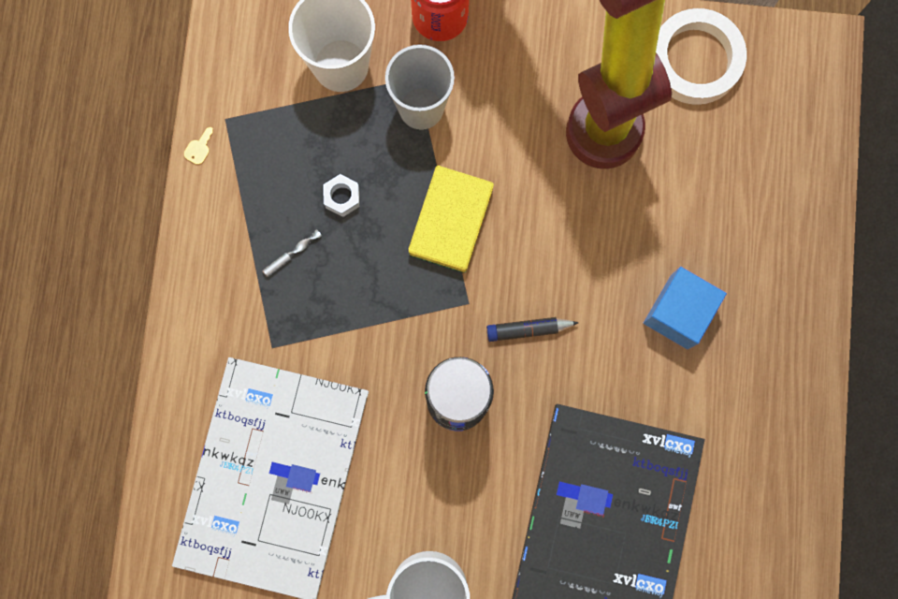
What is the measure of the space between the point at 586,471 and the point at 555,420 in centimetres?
6.4

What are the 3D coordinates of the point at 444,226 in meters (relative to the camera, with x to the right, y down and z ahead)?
(-0.005, -0.081, 1.266)

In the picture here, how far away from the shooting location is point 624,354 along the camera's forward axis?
1.27 meters

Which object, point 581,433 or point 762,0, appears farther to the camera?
point 762,0

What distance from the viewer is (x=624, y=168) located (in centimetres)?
130.4

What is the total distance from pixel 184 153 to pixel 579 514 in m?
0.60

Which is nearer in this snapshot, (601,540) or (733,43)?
(601,540)

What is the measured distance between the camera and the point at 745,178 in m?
1.30

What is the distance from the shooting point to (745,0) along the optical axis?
1.83m

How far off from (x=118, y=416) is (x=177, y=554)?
2.530 feet

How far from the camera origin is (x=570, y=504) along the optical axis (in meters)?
1.22

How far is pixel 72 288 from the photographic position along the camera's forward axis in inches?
77.59

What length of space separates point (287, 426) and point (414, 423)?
0.460 ft

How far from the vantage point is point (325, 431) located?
1.24 meters

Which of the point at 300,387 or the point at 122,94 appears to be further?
the point at 122,94

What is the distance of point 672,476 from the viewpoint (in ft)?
4.03

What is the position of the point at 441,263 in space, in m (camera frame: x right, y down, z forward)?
(-0.009, -0.040, 1.268)
